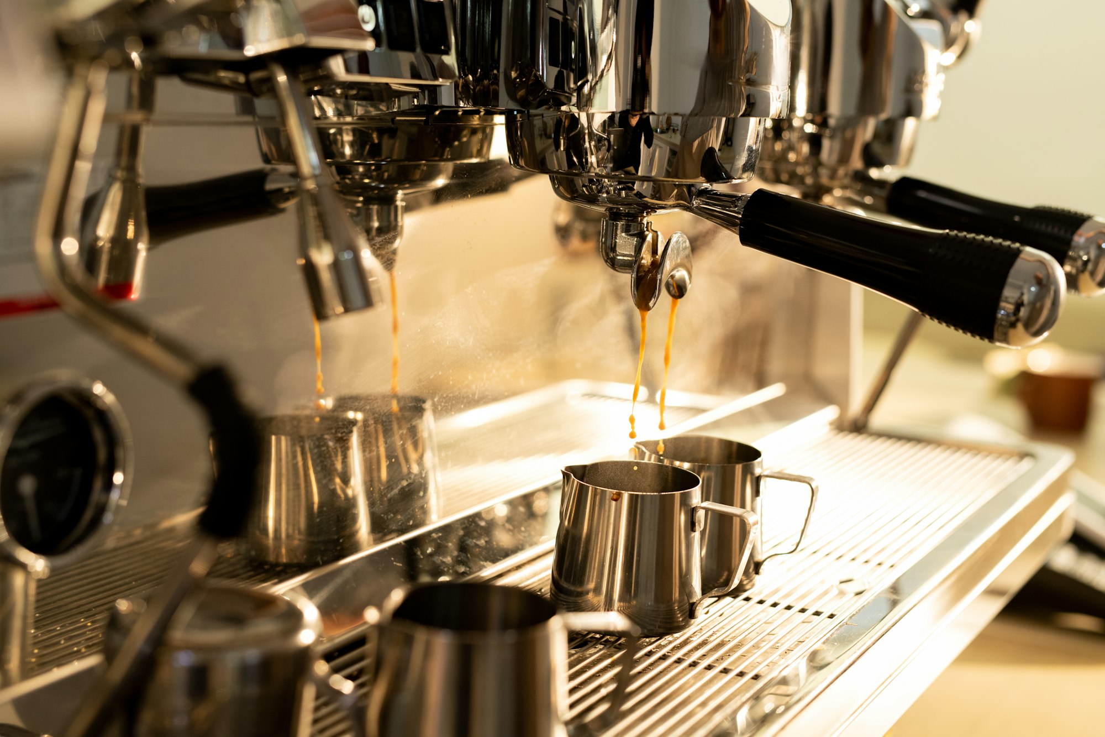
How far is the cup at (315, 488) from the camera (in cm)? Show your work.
Edges: (307, 413), (307, 564)
Real size ~ 8.0 cm
Size in pixels = 564 - 413 = 151 px
Focal length ~ 1020 px
Distance = focal length * real size / size in pixels = 1020 * 8.0 / 151 = 54.0 cm
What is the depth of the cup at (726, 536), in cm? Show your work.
Edges: (634, 444), (800, 543)
Real size ~ 11.2 cm
Size in pixels = sqrt((800 - 634)**2 + (543 - 444)**2) = 193 px
Distance = focal length * real size / size in pixels = 1020 * 11.2 / 193 = 59.2 cm
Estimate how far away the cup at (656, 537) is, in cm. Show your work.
Edges: (555, 548), (751, 548)
Real size ~ 10.0 cm
Size in pixels = 751 - 555 = 196 px
Distance = focal length * real size / size in pixels = 1020 * 10.0 / 196 = 52.0 cm
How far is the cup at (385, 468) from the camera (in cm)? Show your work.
Edges: (360, 394), (404, 533)
Real size ~ 8.5 cm
Size in pixels = sqrt((404 - 360)**2 + (533 - 394)**2) = 146 px
Distance = focal length * real size / size in pixels = 1020 * 8.5 / 146 = 59.4 cm
